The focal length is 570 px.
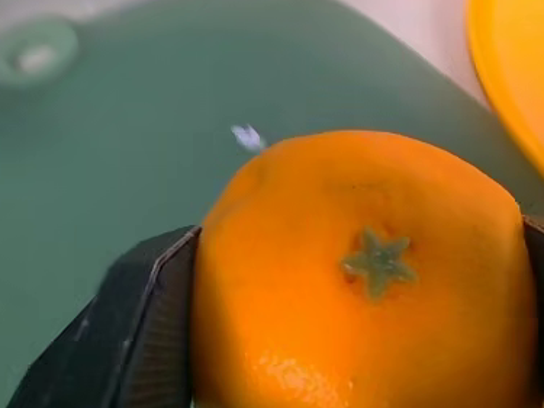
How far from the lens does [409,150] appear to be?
9.2 centimetres

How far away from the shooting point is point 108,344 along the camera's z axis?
0.064m

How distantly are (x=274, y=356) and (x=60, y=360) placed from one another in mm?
26

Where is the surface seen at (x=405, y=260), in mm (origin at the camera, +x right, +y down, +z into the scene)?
(18, 8, 78)

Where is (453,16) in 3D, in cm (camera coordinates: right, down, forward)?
(6.7, -6.9, 20.7)

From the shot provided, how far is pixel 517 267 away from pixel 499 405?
0.065 feet

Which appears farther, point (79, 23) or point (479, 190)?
point (79, 23)

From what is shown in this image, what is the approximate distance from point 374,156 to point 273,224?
0.78 inches

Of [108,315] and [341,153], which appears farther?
[341,153]

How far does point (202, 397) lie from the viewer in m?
0.084

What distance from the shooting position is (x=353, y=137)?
0.312 feet

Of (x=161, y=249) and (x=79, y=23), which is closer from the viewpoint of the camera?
(x=161, y=249)

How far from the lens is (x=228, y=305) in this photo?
0.081 metres

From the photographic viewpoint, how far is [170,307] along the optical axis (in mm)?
77

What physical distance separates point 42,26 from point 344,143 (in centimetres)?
17.3

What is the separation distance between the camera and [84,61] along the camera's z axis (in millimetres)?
207

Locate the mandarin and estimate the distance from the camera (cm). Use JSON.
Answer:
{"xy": [367, 317], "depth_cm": 7.4}

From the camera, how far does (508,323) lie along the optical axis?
7.7cm
